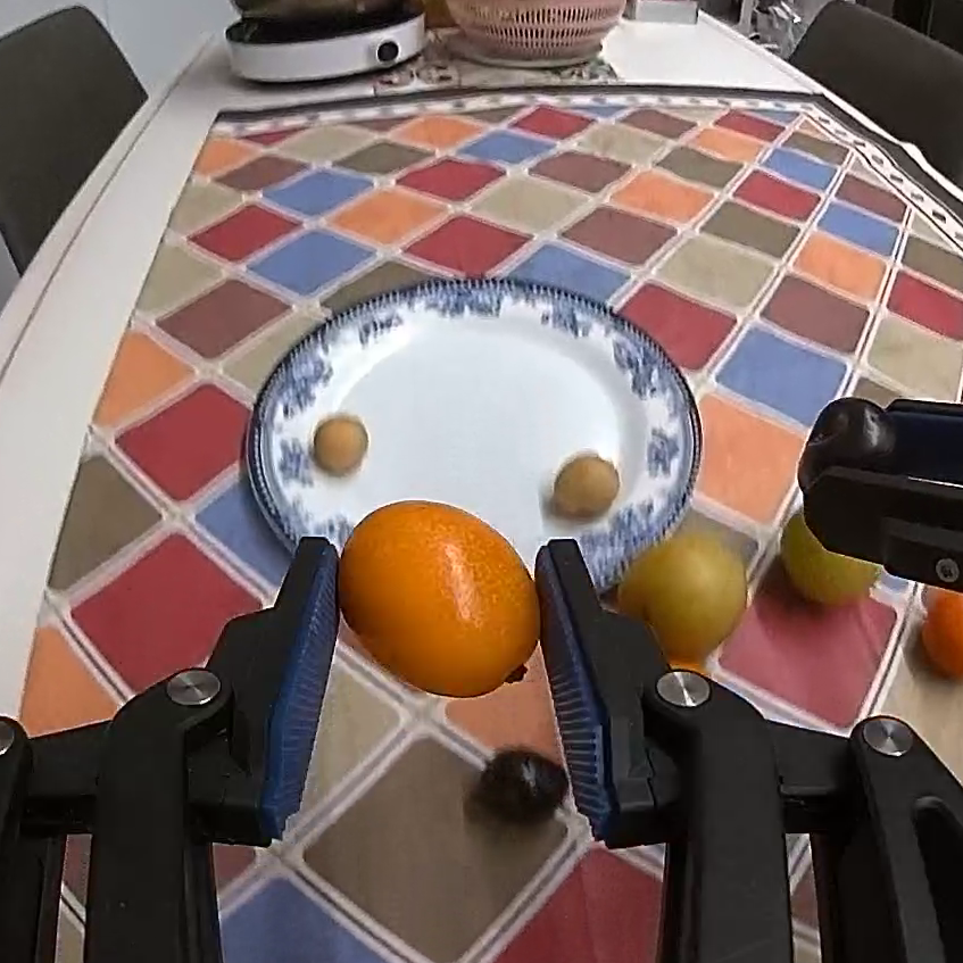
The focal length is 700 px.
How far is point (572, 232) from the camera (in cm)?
48.2
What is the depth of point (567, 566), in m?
0.107
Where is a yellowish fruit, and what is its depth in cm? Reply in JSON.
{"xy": [683, 592], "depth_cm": 22.7}
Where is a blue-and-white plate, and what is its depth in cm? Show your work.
Location: (479, 393)
Edges: (255, 401), (700, 442)
Size in pixels = sqrt((700 - 255)**2 + (442 - 401)**2) = 447 px
Real size ~ 22.1 cm
Depth = focal length * real size / size in pixels = 700 * 22.1 / 447 = 34.6 cm
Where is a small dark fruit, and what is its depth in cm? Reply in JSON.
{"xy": [523, 780], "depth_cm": 19.9}
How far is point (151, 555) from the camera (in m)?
0.296
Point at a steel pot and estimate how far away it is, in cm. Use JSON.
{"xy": [325, 7], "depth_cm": 70.2}
